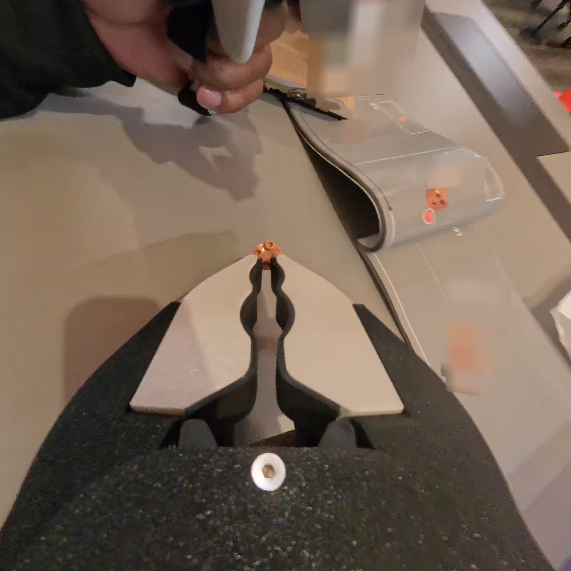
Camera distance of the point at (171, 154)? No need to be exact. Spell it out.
Nineteen centimetres
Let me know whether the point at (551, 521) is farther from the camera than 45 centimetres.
No
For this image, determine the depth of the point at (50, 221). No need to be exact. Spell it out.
Fifteen centimetres
